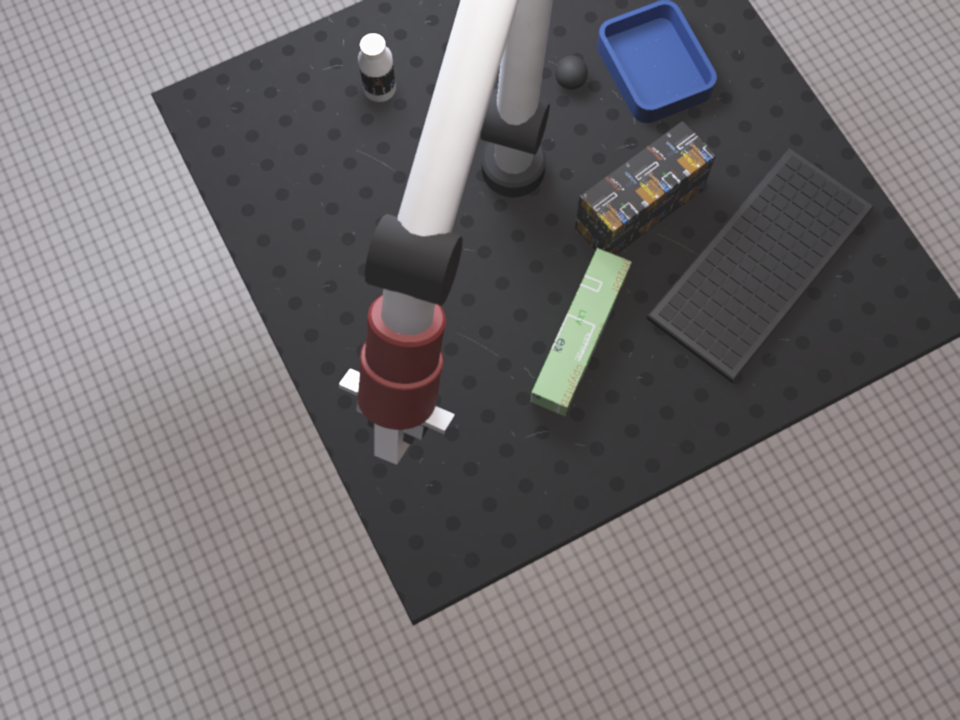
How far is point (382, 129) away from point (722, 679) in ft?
3.67

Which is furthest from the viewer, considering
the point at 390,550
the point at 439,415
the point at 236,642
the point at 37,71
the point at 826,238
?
the point at 37,71

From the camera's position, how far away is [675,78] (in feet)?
5.05

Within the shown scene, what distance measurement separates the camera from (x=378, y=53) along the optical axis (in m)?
1.44

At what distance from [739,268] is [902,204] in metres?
1.01

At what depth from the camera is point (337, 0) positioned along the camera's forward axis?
8.039ft

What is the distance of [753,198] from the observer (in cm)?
146.9

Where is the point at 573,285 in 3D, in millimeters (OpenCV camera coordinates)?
(116, -93, 1448)

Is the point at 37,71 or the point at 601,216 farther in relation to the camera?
the point at 37,71

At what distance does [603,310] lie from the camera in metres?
1.40

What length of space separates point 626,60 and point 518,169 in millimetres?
239

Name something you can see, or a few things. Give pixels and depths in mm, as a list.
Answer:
- ball (571, 72): 1501 mm
- box (580, 332): 1387 mm

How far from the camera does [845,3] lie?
2438mm

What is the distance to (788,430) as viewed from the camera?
2.14m

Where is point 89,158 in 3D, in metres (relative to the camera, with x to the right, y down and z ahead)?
(-0.784, -0.405, 2.334)

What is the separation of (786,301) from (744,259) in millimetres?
73

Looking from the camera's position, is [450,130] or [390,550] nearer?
[450,130]

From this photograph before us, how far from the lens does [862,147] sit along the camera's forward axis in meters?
2.33
